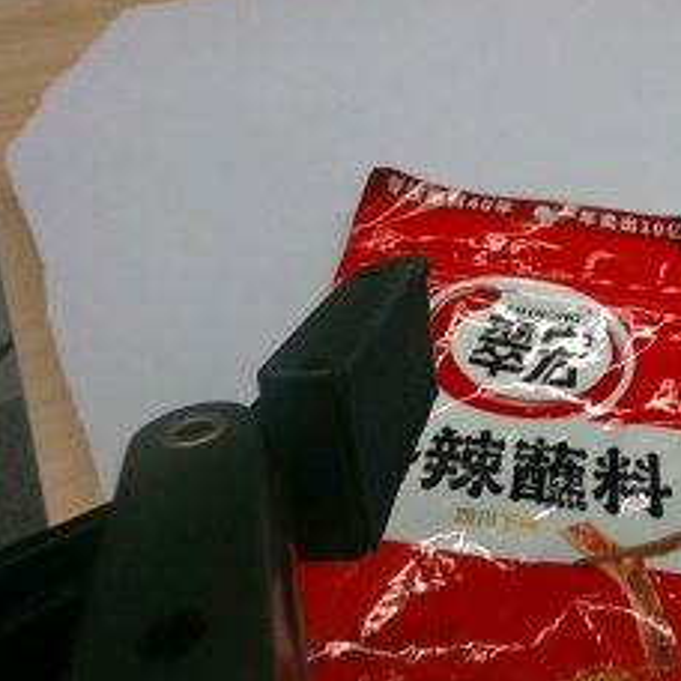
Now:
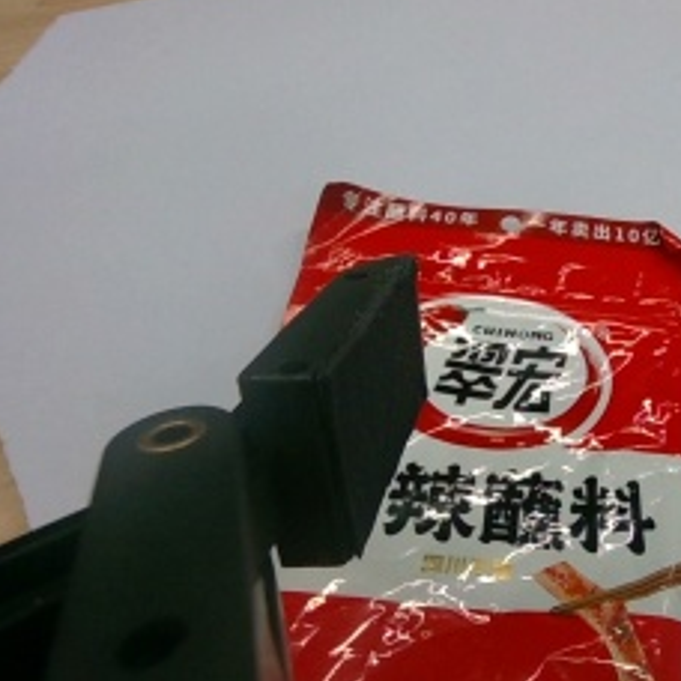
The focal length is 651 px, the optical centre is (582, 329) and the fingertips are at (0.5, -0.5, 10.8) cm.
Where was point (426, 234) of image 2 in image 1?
[463, 220]
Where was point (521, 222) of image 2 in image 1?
[553, 212]
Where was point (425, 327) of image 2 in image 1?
[461, 306]
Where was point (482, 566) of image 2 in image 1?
[511, 520]
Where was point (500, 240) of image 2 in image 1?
[533, 228]
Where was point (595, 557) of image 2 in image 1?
[616, 518]
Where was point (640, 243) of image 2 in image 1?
[664, 236]
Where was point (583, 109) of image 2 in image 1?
[612, 110]
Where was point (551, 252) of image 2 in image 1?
[580, 241]
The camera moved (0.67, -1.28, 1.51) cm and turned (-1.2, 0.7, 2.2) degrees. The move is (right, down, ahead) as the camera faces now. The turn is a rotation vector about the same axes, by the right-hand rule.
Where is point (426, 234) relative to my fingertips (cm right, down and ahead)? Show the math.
Match in image 1: (463, 220)
Lens distortion: small
Without the rotation = (463, 220) rotated by (1.2, -0.7, -2.2) degrees = (450, 210)
Shift in x = 450 − 426 = 24 px
Pixels from centre = 450 − 582 = -132 px
Depth = (focal length × move right − pixels from centre × move ahead) ÷ shift = (651 × 0.67 − (-132) × 1.51) ÷ 24 = (436.17 − (-199.32)) ÷ 24 = 635.49 ÷ 24 = 26.5 cm
Right of the camera = (x − centre x) × depth ÷ focal length = (426 − 582) × 26.5 ÷ 651 = -6.4 cm
Down from the camera = (y − centre y) × depth ÷ focal length = (234 − 329) × 26.5 ÷ 651 = -3.9 cm
From the fingertips = (right, down, depth) − fingertips = (-6.4, -3.9, 26.5) − (0.5, -0.5, 10.8) = (-6.9, -3.4, 15.7) cm
Would closing now pinch that exact spot? no
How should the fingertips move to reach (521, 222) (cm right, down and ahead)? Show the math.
Match in image 1: (553, 212)
Lens distortion: small
Without the rotation = (553, 212) rotated by (1.2, -0.7, -2.2) degrees = (540, 199)
Shift in y = 199 − 222 = -23 px
Pixels from centre = 199 − 329 = -130 px
Depth = (focal length × move down − pixels from centre × move ahead) ÷ shift = (651 × (-1.28) − (-130) × 1.51) ÷ (-23) = (-833.28 − (-196.3)) ÷ (-23) = -636.98 ÷ (-23) = 27.7 cm
Right of the camera = (x − centre x) × depth ÷ focal length = (521 − 582) × 27.7 ÷ 651 = -2.6 cm
Down from the camera = (y − centre y) × depth ÷ focal length = (222 − 329) × 27.7 ÷ 651 = -4.6 cm
From the fingertips = (right, down, depth) − fingertips = (-2.6, -4.6, 27.7) − (0.5, -0.5, 10.8) = (-3.1, -4.1, 16.9) cm
Would closing now pinch that exact spot? no
